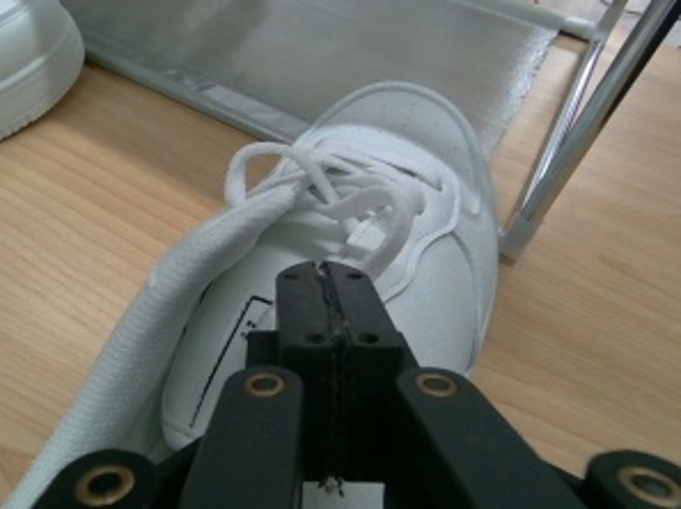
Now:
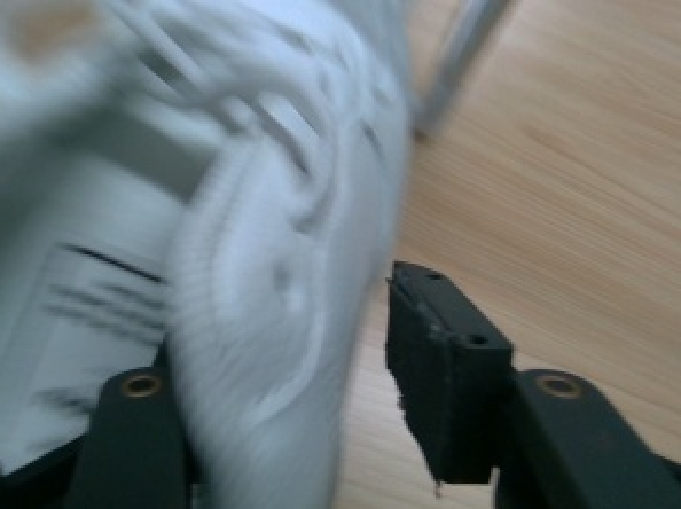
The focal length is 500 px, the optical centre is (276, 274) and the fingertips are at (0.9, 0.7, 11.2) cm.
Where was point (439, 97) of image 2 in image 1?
[524, 229]
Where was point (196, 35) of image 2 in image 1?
[340, 174]
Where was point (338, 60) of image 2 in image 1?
[437, 187]
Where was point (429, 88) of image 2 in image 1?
[515, 222]
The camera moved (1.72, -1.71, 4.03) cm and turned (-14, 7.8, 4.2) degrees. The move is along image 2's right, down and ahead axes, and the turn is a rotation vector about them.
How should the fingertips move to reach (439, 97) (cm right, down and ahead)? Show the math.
Match in image 1: (524, 229)
Lens distortion: small
With the camera's turn undone = (524, 229) rotated by (14, -7.8, -4.2) degrees = (447, 91)
Disparity in x = 447 - 439 = 8 px, too small to triangulate
Depth by eye: about 19.6 cm
Right of the camera = (x - centre x) * depth / focal length = (439 - 276) * 19.6 / 500 = 6.4 cm
Down from the camera = (y - centre y) * depth / focal length = (97 - 274) * 19.6 / 500 = -6.9 cm
Offset = (right, down, depth) - fingertips = (6.4, -6.9, 19.6) - (0.9, 0.7, 11.2) = (5.5, -7.6, 8.4) cm
Is that point where the fingertips would close? no
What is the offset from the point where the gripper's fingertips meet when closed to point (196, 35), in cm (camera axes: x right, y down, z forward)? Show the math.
Match in image 1: (340, 174)
Lens distortion: small
With the camera's turn undone = (340, 174) rotated by (14, -7.8, -4.2) degrees = (261, 36)
Disparity in x = 261 - 196 = 65 px
Pixels from centre = 261 - 276 = -15 px
Depth = (focal length * move right - pixels from centre * move ahead) / disparity = (500 * 1.72 - (-15) * 4.03) / 65 = (860 - (-60.45)) / 65 = 920.45 / 65 = 14.2 cm
Right of the camera = (x - centre x) * depth / focal length = (196 - 276) * 14.2 / 500 = -2.3 cm
Down from the camera = (y - centre y) * depth / focal length = (35 - 274) * 14.2 / 500 = -6.8 cm
Offset = (right, down, depth) - fingertips = (-2.3, -6.8, 14.2) - (0.9, 0.7, 11.2) = (-3.2, -7.5, 3.0) cm
Is that point where the fingertips would close? no
